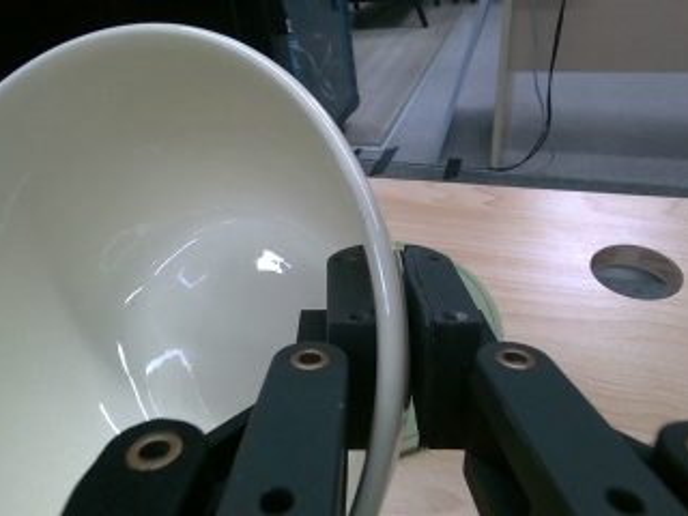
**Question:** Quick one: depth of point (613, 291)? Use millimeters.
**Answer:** Roughly 268 mm.

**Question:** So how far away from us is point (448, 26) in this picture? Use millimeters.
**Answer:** The camera is 2832 mm from point (448, 26).

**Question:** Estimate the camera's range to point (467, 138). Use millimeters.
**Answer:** 1712 mm from the camera.

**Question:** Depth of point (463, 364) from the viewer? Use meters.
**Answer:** Around 0.074 m.

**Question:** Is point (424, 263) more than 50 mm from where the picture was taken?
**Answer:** Yes

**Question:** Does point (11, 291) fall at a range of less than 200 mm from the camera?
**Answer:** Yes

